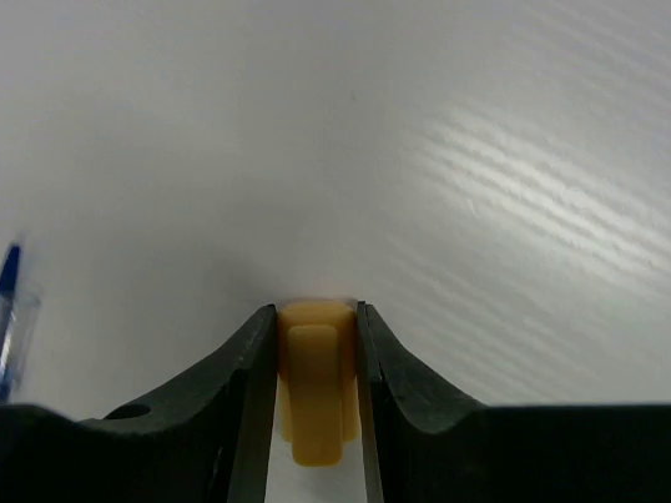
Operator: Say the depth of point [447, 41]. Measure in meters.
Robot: 0.142 m
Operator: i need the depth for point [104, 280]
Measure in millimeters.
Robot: 150 mm
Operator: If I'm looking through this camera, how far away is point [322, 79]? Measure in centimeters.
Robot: 14.3 cm
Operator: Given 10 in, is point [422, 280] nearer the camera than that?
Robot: yes
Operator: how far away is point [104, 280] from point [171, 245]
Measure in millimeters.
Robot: 24 mm
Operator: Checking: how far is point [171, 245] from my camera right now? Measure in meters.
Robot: 0.149 m
